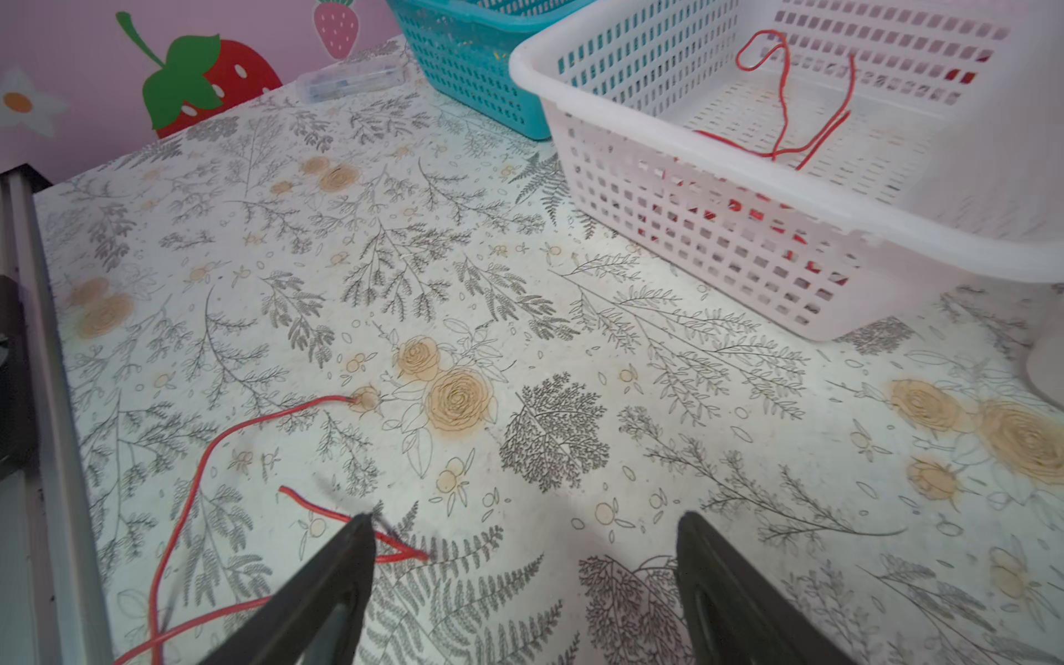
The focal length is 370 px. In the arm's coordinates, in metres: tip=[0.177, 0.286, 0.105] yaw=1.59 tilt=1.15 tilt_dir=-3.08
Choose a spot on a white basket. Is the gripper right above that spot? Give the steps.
White basket: at (929, 192)
Spot straight below the gripper: (537, 582)
Error right in the image: about 0.286 m
Error up in the image: about 0.213 m
Image right, in the arm's axes = (cos(yaw), sin(yaw)) = (cos(1.59), sin(1.59)) = (-0.019, 1.000)
Image up, in the arm's axes = (-sin(yaw), cos(yaw)) = (-1.000, -0.019)
Move = error right * image right + error up * image up = 0.286 * (-0.019, 1.000) + 0.213 * (-1.000, -0.019) = (-0.218, 0.282) m
New position = tip + move = (0.177, 0.286) + (-0.218, 0.282) = (-0.041, 0.568) m
Distance to move = sqrt((-0.218)^2 + 0.282^2) = 0.356 m
Lined up (within 0.02 m)? 0.356 >= 0.02, so no
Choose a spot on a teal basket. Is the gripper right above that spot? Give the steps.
Teal basket: at (463, 37)
Spot straight below the gripper: (537, 582)
Error right in the image: about -0.049 m
Error up in the image: about 0.354 m
Image right, in the arm's axes = (cos(yaw), sin(yaw)) = (cos(1.59), sin(1.59)) = (-0.019, 1.000)
Image up, in the arm's axes = (-sin(yaw), cos(yaw)) = (-1.000, -0.019)
Move = error right * image right + error up * image up = -0.049 * (-0.019, 1.000) + 0.354 * (-1.000, -0.019) = (-0.353, -0.056) m
New position = tip + move = (0.177, 0.286) + (-0.353, -0.056) = (-0.176, 0.230) m
Distance to move = sqrt((-0.353)^2 + (-0.056)^2) = 0.357 m
Lined up (within 0.02 m)? 0.357 >= 0.02, so no
